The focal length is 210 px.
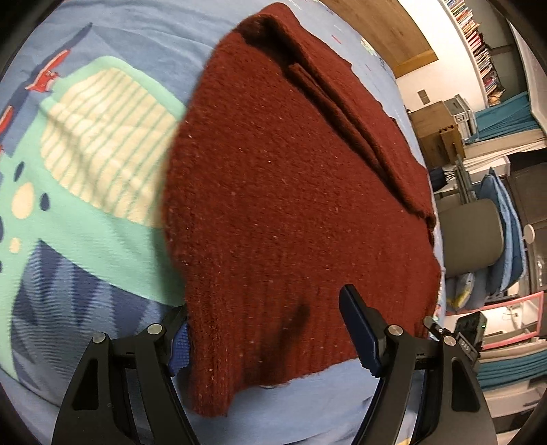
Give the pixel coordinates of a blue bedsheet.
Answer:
(85, 308)

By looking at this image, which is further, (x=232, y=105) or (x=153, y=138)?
(x=232, y=105)

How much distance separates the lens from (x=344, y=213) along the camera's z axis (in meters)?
0.172

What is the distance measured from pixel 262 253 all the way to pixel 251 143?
0.070m

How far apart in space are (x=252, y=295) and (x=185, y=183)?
69 millimetres

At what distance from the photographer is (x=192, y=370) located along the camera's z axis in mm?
82

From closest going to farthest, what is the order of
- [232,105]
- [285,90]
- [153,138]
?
[153,138] → [232,105] → [285,90]

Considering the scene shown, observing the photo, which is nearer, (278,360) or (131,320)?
(131,320)

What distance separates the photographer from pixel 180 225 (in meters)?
0.091

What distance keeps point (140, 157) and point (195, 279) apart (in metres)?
0.073

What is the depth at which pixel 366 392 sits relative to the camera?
7.51 inches

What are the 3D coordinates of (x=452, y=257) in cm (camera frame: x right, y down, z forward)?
(97.4, 15.8, 83.6)

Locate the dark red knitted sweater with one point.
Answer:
(291, 192)

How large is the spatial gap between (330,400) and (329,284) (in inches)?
5.02

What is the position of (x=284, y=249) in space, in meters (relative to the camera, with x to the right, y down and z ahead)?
(0.006, 0.013, 0.129)

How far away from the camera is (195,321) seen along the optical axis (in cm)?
8.4

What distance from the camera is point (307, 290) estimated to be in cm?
13.4

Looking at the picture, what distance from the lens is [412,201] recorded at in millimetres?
272

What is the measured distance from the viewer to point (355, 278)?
0.169m
